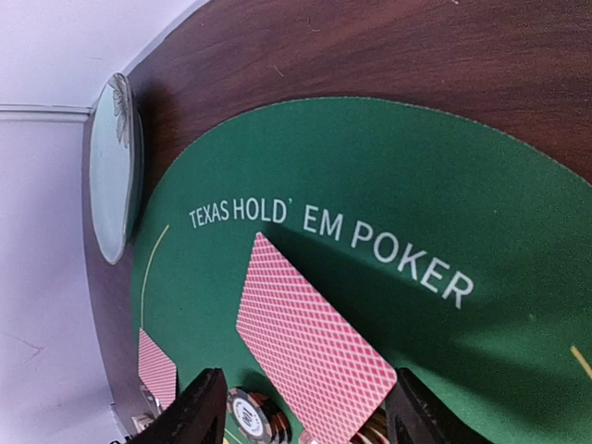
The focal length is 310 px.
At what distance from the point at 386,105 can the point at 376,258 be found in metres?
0.053

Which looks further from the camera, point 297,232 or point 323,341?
point 297,232

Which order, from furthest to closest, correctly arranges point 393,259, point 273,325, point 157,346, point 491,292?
1. point 157,346
2. point 273,325
3. point 393,259
4. point 491,292

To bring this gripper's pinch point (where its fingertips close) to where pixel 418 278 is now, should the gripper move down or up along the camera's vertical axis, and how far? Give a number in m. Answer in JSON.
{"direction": "up", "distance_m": 0.035}

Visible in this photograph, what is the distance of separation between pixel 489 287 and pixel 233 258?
4.89 inches

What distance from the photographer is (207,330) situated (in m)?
0.191

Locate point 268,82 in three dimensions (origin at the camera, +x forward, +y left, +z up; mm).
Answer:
(140, 15, 66)

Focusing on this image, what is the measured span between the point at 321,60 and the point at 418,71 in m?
0.044

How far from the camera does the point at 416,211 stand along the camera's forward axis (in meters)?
0.096

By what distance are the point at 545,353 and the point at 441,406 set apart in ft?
0.123

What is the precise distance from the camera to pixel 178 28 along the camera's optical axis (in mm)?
210

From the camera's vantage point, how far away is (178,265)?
8.28 inches

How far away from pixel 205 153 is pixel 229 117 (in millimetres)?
28

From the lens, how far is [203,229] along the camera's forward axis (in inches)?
7.17

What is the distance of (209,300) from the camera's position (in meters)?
0.185

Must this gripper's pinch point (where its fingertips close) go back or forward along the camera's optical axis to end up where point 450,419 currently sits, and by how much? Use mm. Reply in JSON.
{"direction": "back", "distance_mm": 33}

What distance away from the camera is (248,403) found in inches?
5.93

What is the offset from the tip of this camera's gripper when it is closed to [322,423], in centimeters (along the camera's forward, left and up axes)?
(1.2, -0.7, -2.4)

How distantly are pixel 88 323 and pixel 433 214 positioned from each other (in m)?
0.757

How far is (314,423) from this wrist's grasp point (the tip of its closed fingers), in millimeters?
31

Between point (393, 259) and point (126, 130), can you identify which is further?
point (126, 130)

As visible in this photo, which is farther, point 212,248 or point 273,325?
point 212,248

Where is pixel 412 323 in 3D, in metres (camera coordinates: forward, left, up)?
(0.099, -0.038, -0.035)

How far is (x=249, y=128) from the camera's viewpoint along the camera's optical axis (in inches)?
5.81

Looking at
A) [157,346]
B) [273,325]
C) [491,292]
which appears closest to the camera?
[491,292]

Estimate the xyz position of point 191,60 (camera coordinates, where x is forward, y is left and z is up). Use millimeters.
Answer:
(192, 76, 112)

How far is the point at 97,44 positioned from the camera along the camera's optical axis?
27.1 centimetres
